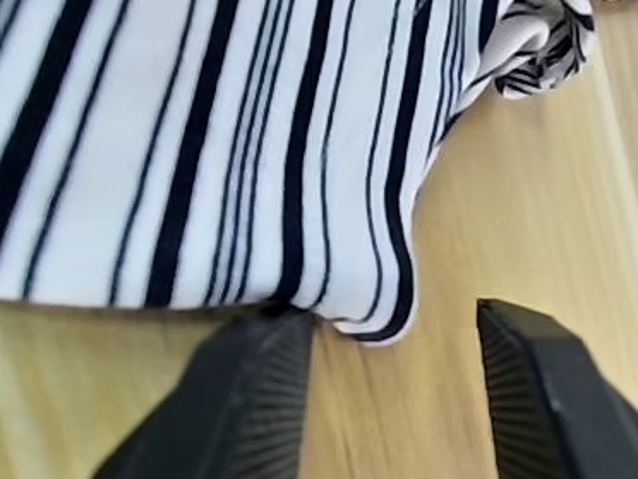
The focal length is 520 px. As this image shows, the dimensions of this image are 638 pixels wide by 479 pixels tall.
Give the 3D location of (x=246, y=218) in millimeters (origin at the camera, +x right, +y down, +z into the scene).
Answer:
(-12, -3, 90)

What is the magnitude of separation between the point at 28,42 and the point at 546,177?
0.429 ft

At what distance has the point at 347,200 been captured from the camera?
0.10 meters

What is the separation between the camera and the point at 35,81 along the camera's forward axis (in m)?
0.08

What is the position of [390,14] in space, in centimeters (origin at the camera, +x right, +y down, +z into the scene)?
(1.5, -4.7, 11.2)

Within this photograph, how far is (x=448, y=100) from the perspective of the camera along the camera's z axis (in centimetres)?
11.5

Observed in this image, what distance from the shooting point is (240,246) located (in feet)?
0.29

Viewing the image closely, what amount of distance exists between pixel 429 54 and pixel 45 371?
3.71 inches

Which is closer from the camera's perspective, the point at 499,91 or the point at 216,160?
the point at 216,160

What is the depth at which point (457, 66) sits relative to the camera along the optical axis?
0.12 metres

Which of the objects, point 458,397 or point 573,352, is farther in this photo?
point 458,397

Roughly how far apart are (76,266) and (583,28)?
0.430ft

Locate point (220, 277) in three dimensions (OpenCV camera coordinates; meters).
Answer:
(-0.016, 0.006, 0.086)

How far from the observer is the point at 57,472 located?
0.258 ft

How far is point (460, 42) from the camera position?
0.379 feet

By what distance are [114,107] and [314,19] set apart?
0.142 ft

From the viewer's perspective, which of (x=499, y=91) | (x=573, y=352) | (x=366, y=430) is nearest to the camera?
(x=573, y=352)

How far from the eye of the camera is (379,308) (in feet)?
0.33

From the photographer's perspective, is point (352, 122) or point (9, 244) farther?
point (352, 122)

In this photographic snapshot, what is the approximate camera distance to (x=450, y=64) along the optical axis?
0.12 m

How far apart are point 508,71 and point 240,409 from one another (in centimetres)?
11.3

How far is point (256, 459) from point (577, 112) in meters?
0.15

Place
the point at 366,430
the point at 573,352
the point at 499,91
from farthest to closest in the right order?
the point at 499,91
the point at 366,430
the point at 573,352
